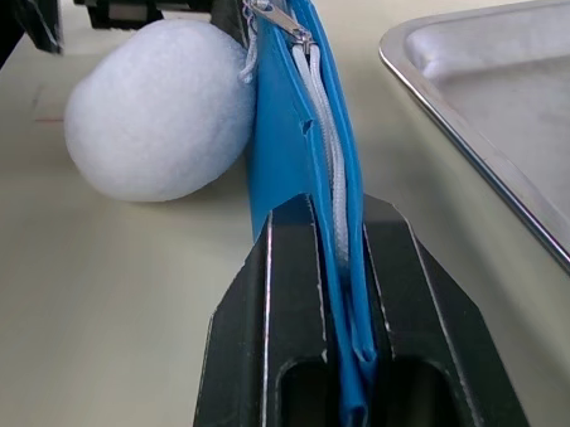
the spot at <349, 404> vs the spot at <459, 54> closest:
The spot at <349, 404>
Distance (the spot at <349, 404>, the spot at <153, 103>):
13 centimetres
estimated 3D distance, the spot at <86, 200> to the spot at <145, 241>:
4 centimetres
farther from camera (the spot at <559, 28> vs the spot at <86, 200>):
The spot at <559, 28>
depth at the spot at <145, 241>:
18 centimetres
